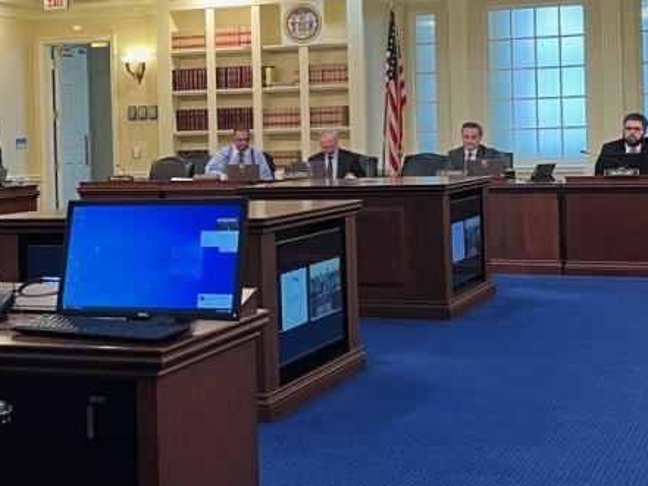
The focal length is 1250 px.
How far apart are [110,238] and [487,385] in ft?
11.3

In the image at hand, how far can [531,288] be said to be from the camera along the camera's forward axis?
991cm

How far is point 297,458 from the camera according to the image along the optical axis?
4.95 m

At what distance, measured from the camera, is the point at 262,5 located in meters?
14.4

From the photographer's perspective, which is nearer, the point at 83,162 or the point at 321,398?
the point at 321,398

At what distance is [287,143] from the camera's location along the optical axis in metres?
14.5

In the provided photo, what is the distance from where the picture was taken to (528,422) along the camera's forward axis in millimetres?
5535

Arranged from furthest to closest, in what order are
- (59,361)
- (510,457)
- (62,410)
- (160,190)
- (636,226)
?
1. (636,226)
2. (160,190)
3. (510,457)
4. (62,410)
5. (59,361)

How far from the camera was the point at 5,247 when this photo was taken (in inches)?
228

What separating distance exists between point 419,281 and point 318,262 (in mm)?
2217

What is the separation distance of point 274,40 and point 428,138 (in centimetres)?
217

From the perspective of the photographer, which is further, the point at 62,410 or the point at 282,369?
the point at 282,369

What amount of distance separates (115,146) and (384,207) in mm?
7862

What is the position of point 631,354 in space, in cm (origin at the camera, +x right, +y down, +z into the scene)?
(165, 60, 709)

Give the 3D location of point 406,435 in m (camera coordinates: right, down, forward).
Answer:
(0.33, 0.79, 5.31)

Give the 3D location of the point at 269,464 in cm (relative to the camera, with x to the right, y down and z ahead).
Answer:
(-21, 85, 487)

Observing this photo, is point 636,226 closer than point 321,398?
No

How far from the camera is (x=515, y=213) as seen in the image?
10.8 meters

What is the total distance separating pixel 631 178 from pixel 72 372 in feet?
27.4

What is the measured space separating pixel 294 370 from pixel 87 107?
10.7 metres

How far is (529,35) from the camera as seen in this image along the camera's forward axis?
14.4 metres

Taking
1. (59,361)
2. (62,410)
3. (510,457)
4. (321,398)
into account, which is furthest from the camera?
(321,398)

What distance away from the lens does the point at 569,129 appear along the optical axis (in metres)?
14.3
